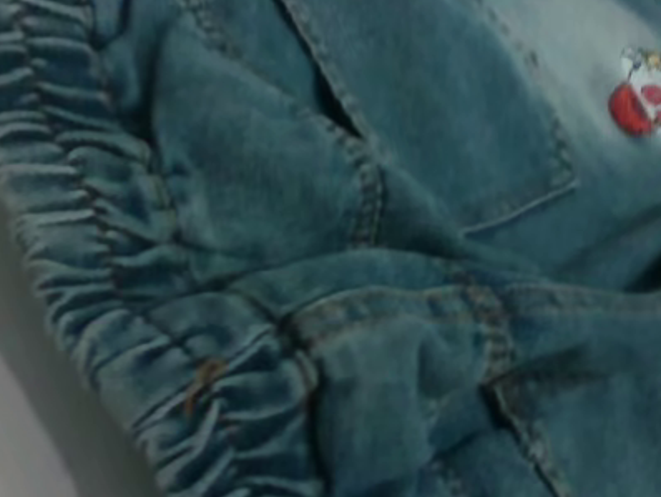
waistband pixel = column 135, row 329
the point at column 450, row 408 depth (from camera) (mm) = 306
